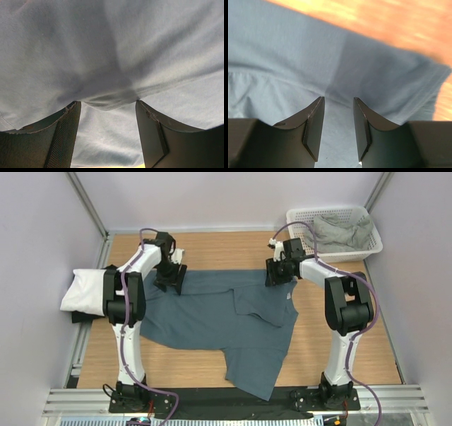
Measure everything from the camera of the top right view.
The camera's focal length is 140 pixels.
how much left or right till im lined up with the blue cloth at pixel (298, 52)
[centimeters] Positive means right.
-4.9

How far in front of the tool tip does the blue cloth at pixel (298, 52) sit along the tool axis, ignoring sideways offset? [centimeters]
5.4

